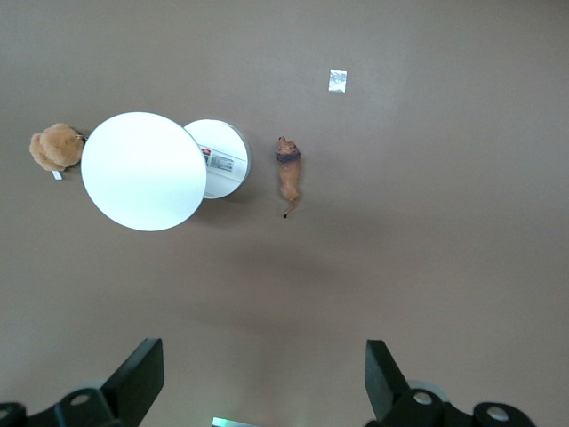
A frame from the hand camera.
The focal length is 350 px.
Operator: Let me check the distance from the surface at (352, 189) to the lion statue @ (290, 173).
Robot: ~10.7 cm
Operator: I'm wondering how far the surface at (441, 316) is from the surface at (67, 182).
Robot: I'd say 66.9 cm.
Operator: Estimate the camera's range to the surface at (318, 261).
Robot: 57.6 cm.
